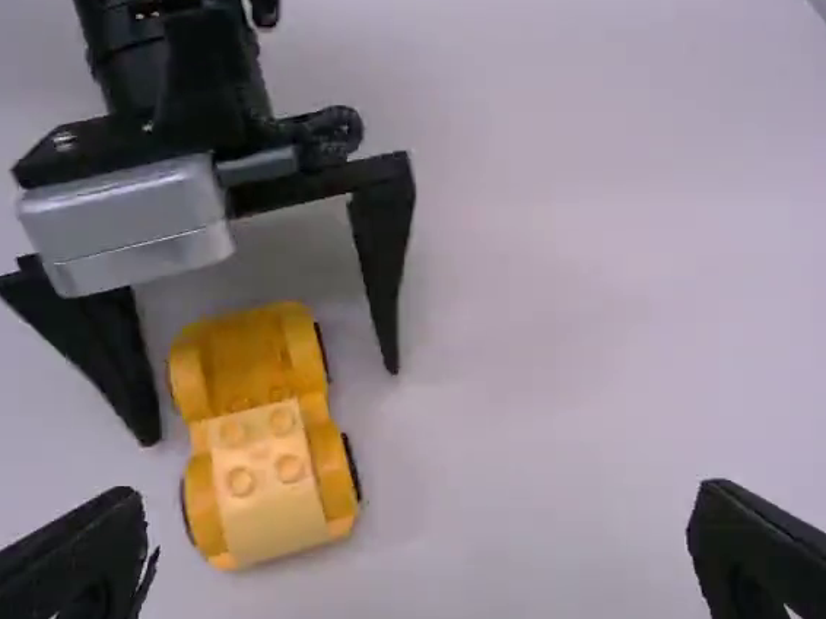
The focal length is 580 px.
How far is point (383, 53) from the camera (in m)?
0.338
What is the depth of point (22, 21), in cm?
32.6
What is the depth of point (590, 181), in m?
0.308
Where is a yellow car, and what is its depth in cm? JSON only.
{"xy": [272, 481], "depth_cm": 18.9}
